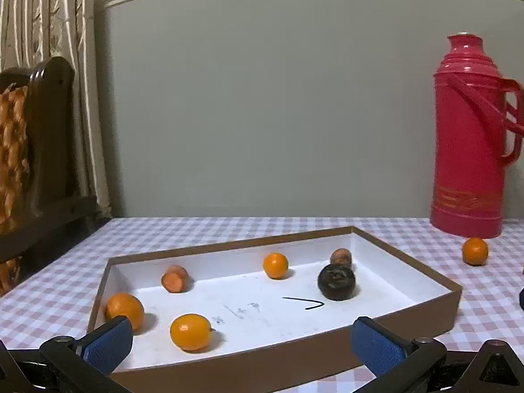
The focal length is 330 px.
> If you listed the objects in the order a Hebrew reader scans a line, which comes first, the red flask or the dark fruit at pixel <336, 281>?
The red flask
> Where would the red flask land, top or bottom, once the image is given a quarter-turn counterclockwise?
Top
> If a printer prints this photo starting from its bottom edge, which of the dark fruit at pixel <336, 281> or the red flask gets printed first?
The dark fruit
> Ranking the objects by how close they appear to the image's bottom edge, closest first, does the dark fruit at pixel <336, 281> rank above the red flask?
Yes
